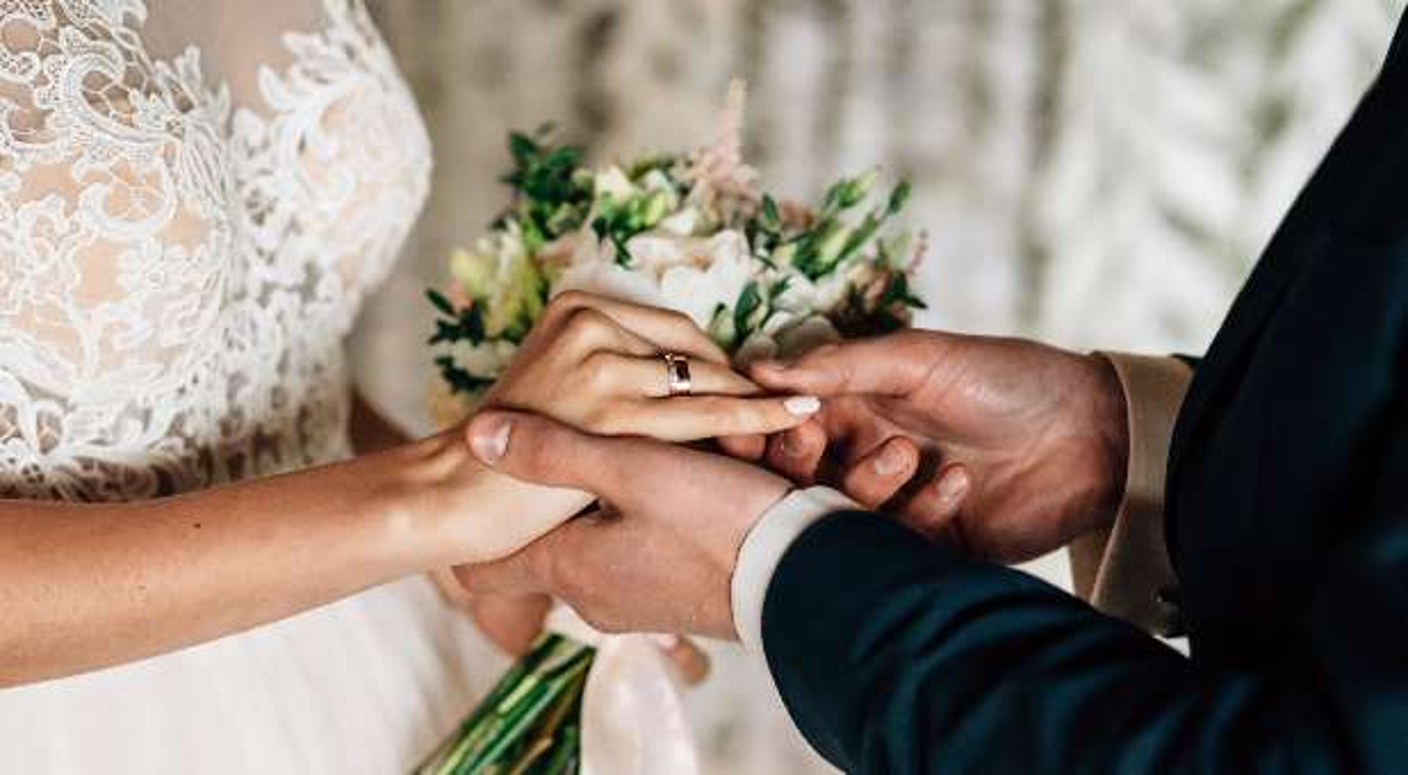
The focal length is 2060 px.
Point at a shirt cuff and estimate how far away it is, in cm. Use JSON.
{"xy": [1140, 516], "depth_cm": 74.8}
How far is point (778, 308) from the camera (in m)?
0.716
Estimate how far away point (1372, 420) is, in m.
0.545
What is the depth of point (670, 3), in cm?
102.6
